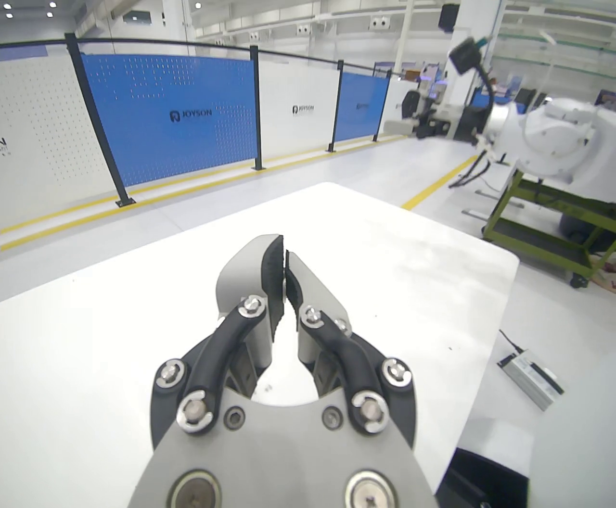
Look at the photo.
more distant of point [203, 131] / point [310, 233]:
point [203, 131]
point [304, 180] depth:
2.47 m
sensor-to-point [173, 299] distance:
0.38 m
d(point [203, 131], point [304, 180]):
1.09 m
point [352, 133] observed depth:
3.72 m
point [128, 100] depth:
1.61 m
point [310, 233] / point [365, 158] distance:
3.18 m
